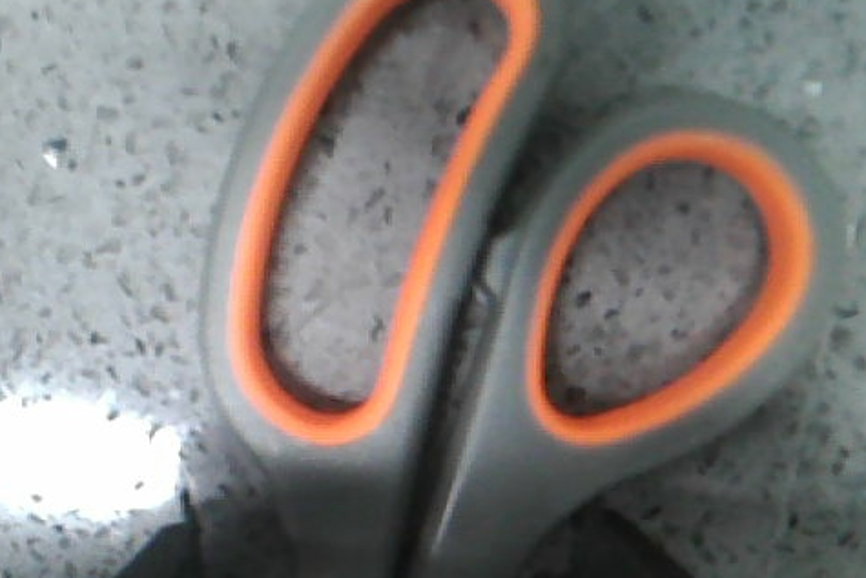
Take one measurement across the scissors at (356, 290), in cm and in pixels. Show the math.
Physical span ≈ 6.3 cm
Edge pixels: (229, 172), (582, 501)
Span in the image = √((582 − 229)² + (501 − 172)²) = 483 px
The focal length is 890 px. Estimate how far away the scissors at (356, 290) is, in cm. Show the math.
Distance = focal length × physical span / span in the image = 890 × 6.3 / 483 = 11.6 cm
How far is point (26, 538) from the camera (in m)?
0.126
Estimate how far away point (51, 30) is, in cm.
12.3
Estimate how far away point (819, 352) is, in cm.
12.8
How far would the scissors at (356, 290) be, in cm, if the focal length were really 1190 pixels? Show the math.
Distance = focal length × physical span / span in the image = 1190 × 6.3 / 483 = 15.5 cm
